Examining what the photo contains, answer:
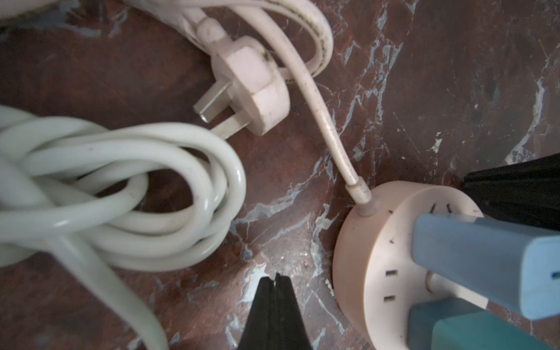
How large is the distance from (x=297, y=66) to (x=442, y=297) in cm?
14.4

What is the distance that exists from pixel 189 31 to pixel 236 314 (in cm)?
13.7

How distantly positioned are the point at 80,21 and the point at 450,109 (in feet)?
0.76

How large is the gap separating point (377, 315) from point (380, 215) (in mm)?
49

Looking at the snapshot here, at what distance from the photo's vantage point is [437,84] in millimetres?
153

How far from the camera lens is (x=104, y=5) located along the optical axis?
88mm

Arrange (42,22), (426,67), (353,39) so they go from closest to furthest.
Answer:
(42,22) → (353,39) → (426,67)

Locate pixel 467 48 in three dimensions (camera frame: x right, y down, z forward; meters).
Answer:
(0.146, -0.092, 0.162)

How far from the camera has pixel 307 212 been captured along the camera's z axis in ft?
0.41

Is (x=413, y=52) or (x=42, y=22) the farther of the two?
(x=413, y=52)

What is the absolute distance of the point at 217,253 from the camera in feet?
0.36

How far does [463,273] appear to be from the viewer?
3.56 inches

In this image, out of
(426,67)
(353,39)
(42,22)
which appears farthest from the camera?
(426,67)

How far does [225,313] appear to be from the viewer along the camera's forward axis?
11.1 centimetres

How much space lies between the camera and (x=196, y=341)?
0.11 meters

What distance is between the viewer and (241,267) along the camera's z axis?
0.11 metres

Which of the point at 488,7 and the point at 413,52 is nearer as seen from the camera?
the point at 413,52

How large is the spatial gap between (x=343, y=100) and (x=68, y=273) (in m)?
0.16

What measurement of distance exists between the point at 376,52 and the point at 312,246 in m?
0.12

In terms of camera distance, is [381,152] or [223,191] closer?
[223,191]

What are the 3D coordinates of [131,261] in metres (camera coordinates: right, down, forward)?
(-0.055, 0.030, 0.074)

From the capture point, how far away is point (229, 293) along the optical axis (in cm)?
11.2

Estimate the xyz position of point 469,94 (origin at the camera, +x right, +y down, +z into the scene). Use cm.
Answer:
(15.0, -6.0, 16.4)
